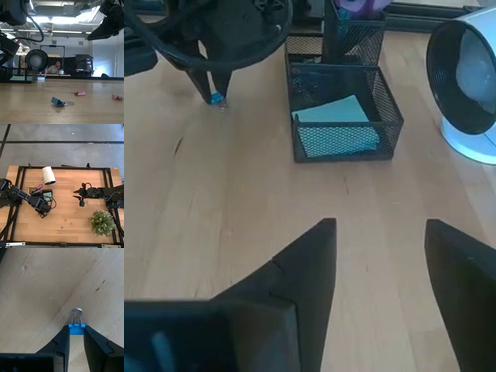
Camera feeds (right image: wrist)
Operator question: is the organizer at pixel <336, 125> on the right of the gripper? No.
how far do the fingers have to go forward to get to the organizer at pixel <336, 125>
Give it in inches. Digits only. 8.5
